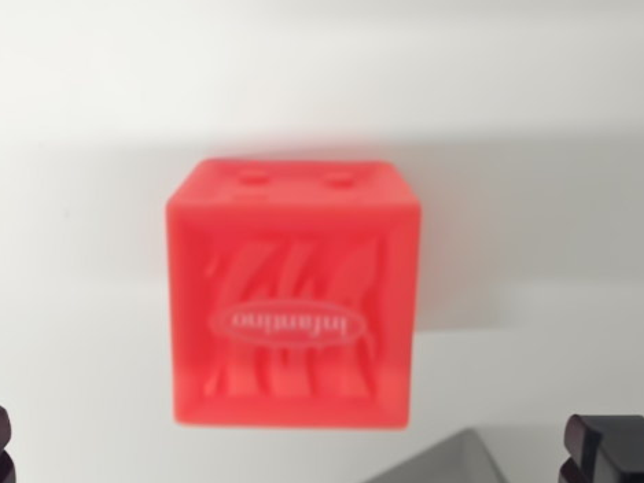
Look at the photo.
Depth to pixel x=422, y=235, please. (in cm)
It's about 20.1 cm away.
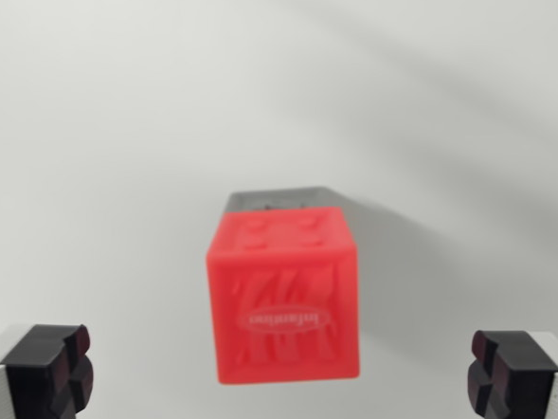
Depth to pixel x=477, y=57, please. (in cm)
It's about 25.1 cm away.
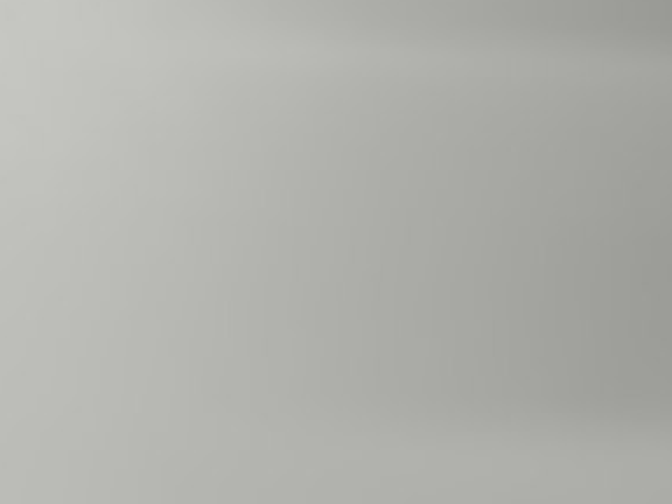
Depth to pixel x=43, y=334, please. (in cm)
It's about 44.9 cm away.
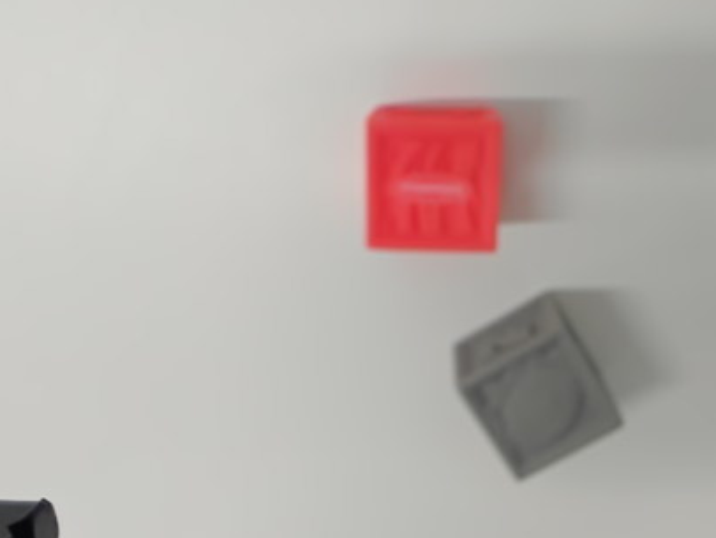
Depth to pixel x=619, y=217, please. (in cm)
It's about 40.5 cm away.
